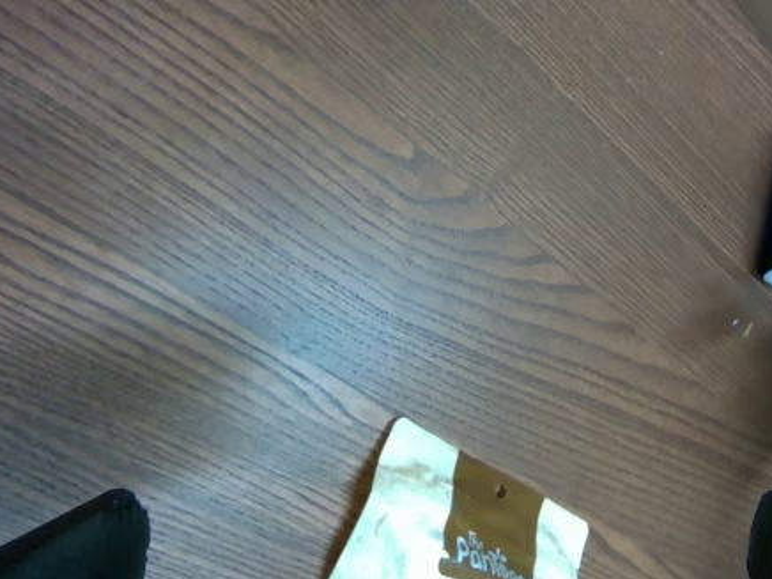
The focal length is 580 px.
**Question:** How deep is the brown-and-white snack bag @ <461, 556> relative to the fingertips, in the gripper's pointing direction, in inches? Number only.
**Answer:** 5.6

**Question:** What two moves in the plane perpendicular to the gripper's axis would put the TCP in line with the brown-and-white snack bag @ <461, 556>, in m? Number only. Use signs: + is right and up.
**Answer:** (0.011, -0.170)

